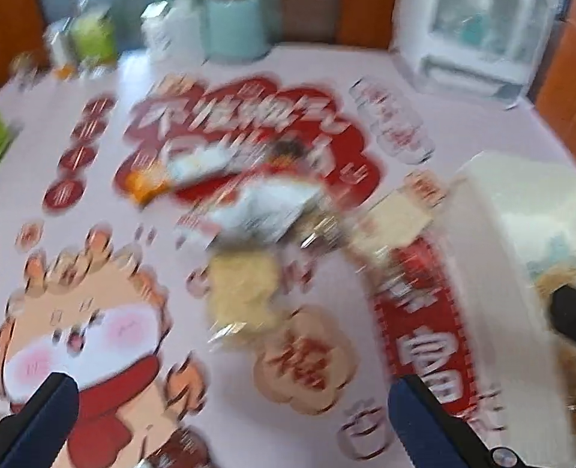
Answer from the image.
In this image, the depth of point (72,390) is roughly 0.091 m.
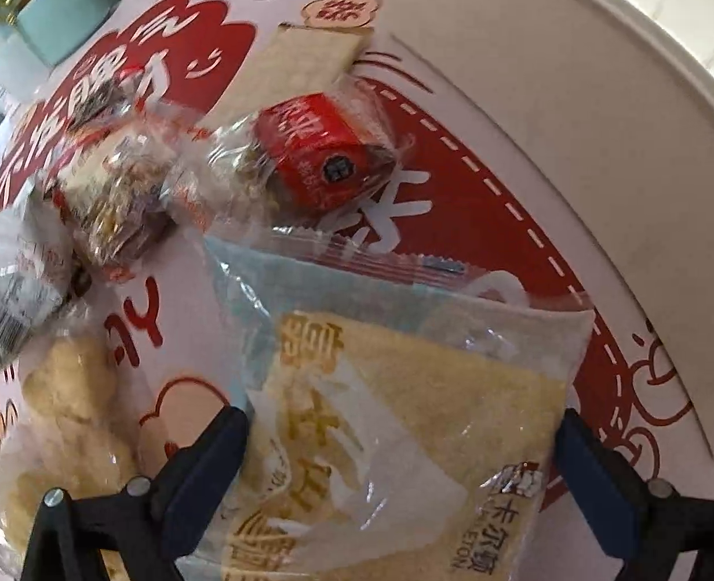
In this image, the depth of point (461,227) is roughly 0.127 m.
